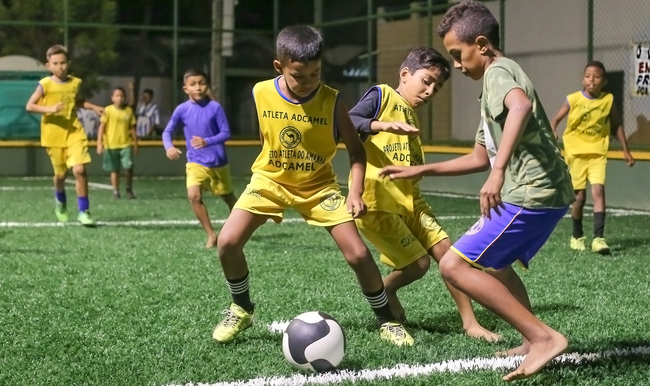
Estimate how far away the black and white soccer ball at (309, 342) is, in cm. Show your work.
Opposite edges: (282, 341), (345, 341)
Physical span ≈ 28.2 cm
Apparent span = 345 - 282 = 63 px
Focal length ≈ 840 px
Distance from the camera = focal length · physical span / apparent span = 840 · 28.2 / 63 = 376.0 cm
